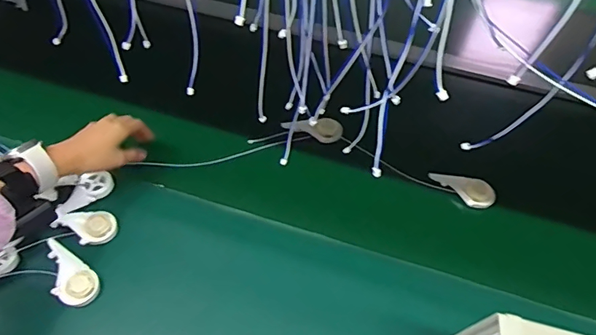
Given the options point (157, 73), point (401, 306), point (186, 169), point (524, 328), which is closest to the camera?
point (524, 328)

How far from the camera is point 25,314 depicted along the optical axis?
53.8 cm

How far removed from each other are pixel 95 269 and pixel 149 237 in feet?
0.25

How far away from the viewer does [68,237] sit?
1.896 ft

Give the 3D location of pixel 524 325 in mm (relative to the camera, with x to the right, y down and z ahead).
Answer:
(198, 137, 385)

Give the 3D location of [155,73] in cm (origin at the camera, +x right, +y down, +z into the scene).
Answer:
(-30.9, -20.4, 95.9)

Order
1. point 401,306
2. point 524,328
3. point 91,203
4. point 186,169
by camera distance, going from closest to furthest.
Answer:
point 524,328
point 401,306
point 91,203
point 186,169

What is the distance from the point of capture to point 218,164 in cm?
68.5

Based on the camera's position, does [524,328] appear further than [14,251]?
No

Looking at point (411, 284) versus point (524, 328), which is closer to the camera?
point (524, 328)

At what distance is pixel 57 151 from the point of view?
0.53 meters

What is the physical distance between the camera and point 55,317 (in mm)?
545

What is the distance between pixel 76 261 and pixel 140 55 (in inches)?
19.72

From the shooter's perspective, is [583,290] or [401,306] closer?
[401,306]

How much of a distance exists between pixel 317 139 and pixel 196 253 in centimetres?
25.6

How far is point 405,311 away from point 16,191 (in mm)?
459

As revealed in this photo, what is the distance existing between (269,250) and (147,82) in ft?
1.80

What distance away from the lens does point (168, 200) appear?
614 millimetres

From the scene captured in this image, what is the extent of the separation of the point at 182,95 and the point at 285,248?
1.748 feet

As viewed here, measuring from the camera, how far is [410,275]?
0.56m

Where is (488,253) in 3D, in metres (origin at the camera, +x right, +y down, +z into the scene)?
(0.307, 0.138, 0.714)

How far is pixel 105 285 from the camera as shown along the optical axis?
566 millimetres

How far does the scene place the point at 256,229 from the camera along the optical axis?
607 mm
